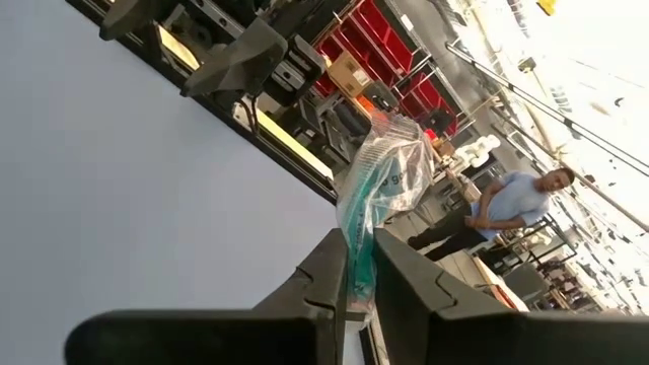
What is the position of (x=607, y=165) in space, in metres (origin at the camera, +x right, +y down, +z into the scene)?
(3.866, -0.253, 4.484)

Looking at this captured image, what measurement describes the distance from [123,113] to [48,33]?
5.30 inches

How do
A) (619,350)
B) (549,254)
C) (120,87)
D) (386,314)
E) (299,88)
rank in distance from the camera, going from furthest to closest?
(549,254) → (120,87) → (299,88) → (386,314) → (619,350)

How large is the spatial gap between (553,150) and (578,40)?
1.574 meters

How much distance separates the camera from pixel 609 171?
446.8 centimetres

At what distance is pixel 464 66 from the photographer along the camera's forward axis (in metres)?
4.798

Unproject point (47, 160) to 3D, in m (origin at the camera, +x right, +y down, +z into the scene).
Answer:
(-0.277, -0.023, 0.322)

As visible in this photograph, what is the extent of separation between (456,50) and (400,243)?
5.319m

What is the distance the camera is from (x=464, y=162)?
3634 millimetres

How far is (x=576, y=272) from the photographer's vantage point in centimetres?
413.3

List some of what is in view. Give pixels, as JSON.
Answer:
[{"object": "clear wrapper", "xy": [380, 188]}]

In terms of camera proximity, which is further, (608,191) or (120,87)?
(608,191)

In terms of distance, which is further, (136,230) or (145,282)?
(136,230)

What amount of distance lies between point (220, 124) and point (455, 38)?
16.033ft

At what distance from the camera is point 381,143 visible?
0.395ft

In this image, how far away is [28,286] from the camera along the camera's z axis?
25.0cm

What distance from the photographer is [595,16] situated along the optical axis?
370.9 cm

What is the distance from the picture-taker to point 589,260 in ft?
13.988
